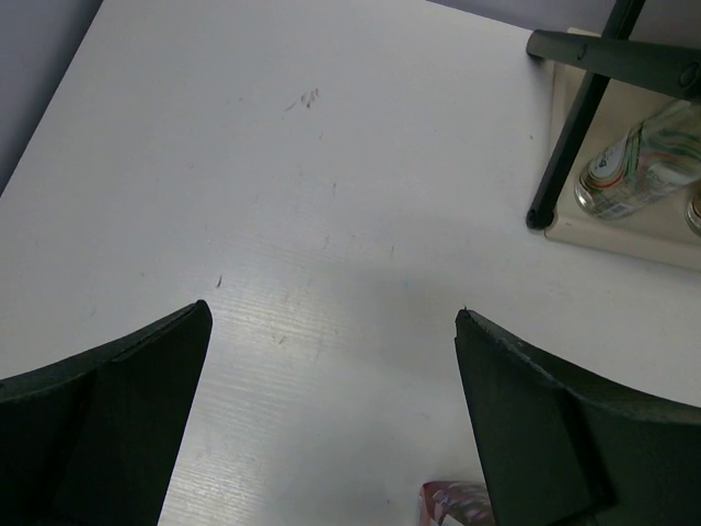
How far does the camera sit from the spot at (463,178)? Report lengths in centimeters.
I'd estimate 44.6 cm.
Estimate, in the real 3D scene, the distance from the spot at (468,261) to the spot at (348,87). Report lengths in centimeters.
About 22.6 cm, straight-line.
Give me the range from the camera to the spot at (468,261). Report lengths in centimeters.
About 42.3 cm.
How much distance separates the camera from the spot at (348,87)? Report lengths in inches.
I'd estimate 18.2 in.
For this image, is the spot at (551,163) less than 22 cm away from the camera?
No
